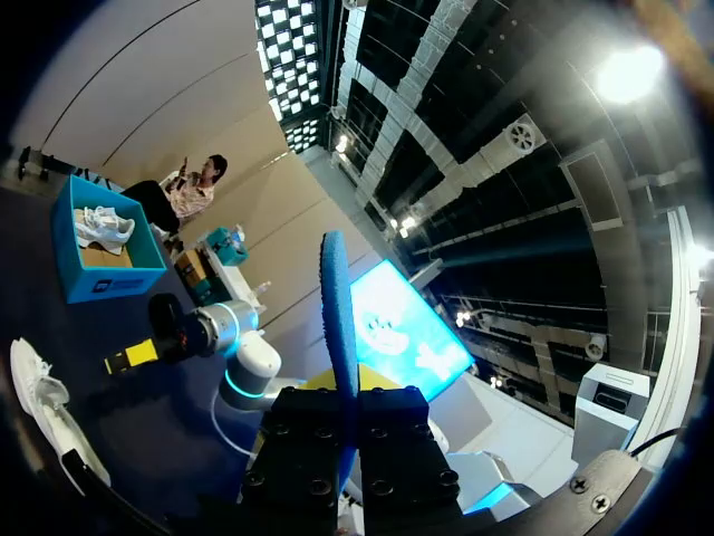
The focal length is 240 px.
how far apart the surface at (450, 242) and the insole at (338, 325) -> ~20.5 feet
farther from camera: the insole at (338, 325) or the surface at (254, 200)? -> the surface at (254, 200)
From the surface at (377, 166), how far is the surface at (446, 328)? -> ~18.1 feet
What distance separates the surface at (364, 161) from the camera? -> ~20.7 feet
